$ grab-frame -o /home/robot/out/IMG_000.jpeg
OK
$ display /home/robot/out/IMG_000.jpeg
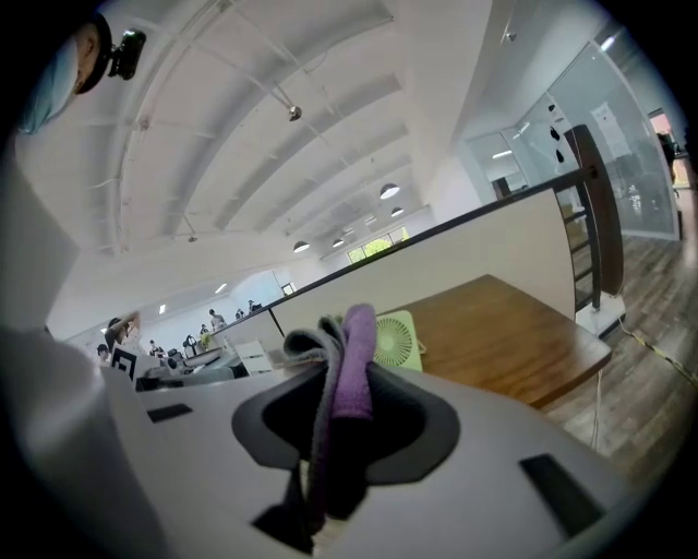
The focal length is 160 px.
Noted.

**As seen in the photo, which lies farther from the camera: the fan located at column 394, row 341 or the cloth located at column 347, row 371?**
The fan

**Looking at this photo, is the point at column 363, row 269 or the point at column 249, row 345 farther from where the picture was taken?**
The point at column 249, row 345

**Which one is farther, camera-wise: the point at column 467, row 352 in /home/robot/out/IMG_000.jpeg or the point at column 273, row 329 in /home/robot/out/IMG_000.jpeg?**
The point at column 273, row 329 in /home/robot/out/IMG_000.jpeg

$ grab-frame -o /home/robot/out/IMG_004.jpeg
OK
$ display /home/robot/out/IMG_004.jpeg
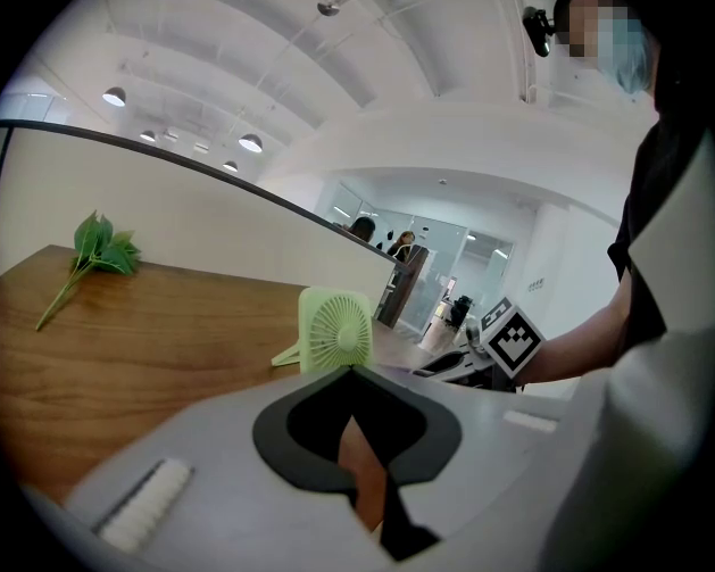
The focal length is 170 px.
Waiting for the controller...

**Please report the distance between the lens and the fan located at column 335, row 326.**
Roughly 20.4 cm

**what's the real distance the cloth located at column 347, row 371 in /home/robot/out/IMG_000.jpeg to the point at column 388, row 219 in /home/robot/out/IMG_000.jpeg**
Roughly 622.9 cm

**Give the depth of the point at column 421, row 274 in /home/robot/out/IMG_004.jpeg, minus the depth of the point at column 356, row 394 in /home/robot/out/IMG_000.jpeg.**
357.5 cm

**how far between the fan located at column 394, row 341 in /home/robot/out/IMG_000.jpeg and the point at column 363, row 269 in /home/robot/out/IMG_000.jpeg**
Roughly 48.0 cm

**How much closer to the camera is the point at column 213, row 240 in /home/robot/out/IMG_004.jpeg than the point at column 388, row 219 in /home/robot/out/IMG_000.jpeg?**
535.9 cm

